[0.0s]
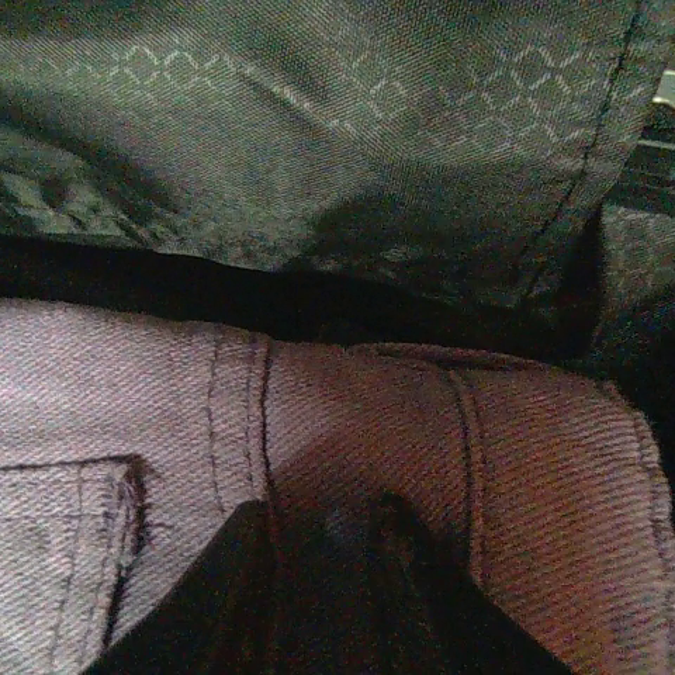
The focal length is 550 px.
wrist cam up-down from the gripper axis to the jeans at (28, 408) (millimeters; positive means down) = -16
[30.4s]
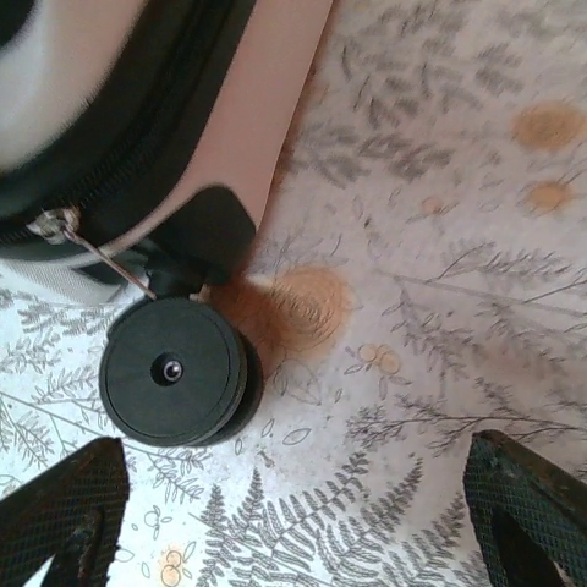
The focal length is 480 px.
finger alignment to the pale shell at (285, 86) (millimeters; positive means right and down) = -3, -60
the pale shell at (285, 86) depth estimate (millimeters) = 232
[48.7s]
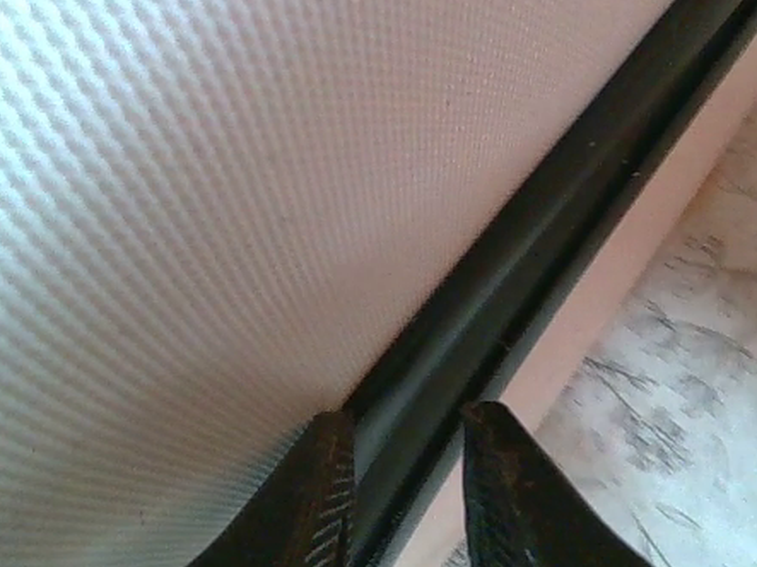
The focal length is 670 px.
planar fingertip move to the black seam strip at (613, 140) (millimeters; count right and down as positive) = 39, -28
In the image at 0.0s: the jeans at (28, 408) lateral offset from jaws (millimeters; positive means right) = -54
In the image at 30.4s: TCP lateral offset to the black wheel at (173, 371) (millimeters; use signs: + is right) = -44
